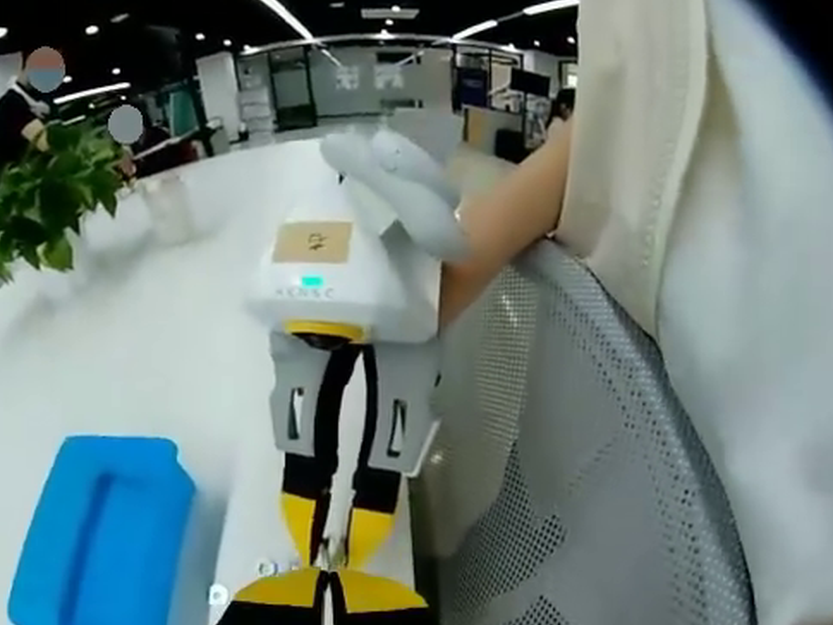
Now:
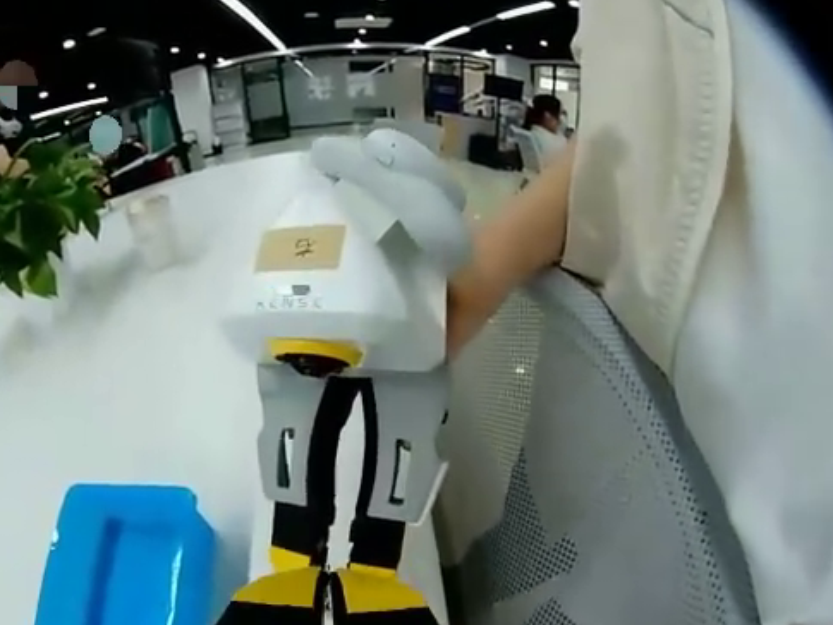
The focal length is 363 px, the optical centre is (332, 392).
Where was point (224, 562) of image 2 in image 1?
[201, 510]
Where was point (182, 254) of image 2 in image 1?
[197, 233]
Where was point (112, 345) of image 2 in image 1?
[123, 315]
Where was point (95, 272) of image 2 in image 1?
[112, 248]
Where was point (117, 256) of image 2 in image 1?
[134, 233]
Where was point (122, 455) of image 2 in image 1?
[123, 415]
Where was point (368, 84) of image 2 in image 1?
[396, 76]
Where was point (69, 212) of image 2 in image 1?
[87, 190]
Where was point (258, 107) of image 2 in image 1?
[284, 95]
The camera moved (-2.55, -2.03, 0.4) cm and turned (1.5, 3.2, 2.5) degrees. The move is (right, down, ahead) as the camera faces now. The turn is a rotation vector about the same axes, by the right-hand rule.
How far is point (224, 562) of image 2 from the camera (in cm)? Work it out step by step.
In image 1: (201, 510)
Lens distortion: too large to triangulate
Estimated depth ≈ 23.8 cm
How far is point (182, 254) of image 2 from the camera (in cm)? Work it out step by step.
In image 1: (197, 233)
Lens distortion: too large to triangulate
Estimated depth ≈ 62.0 cm
